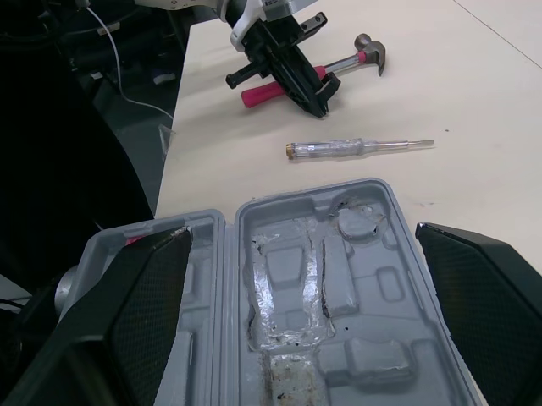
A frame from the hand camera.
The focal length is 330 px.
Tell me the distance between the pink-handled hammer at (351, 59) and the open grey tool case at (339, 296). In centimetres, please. 29.5
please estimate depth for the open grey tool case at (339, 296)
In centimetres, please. 20.4
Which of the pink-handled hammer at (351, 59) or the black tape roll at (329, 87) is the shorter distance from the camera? black tape roll
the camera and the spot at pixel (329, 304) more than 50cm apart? No.
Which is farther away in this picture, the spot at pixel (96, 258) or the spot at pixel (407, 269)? spot at pixel (96, 258)
